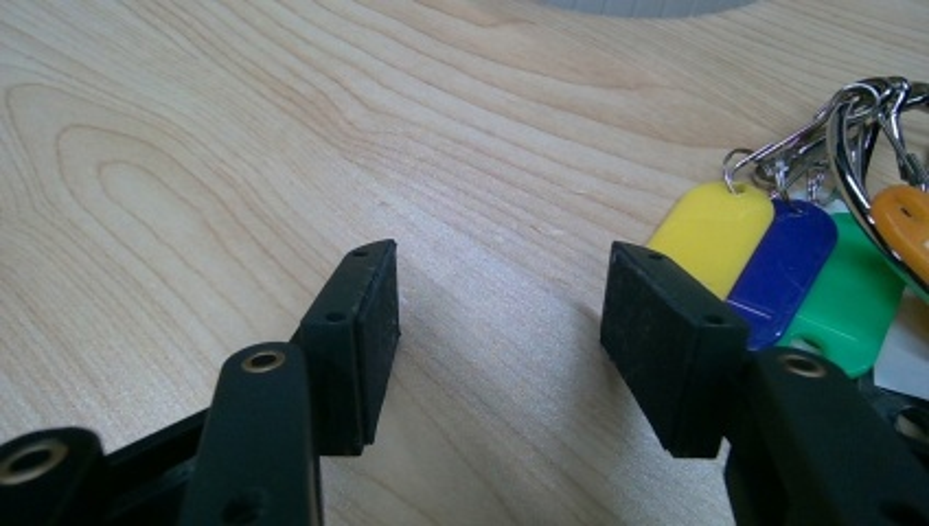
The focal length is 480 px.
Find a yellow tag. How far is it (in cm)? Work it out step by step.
Location: (708, 235)
Edge pixels: (680, 201), (751, 252)
Apparent size = sqrt((751 - 680)^2 + (252 - 201)^2) = 87 px
Actual size: about 2.1 cm
Depth = focal length * actual size / apparent size = 480 * 2.1 / 87 = 11.6 cm
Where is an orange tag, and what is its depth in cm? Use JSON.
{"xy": [901, 202], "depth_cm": 9.6}
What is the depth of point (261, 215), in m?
0.125
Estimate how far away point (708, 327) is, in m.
0.064
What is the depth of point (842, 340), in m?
0.099
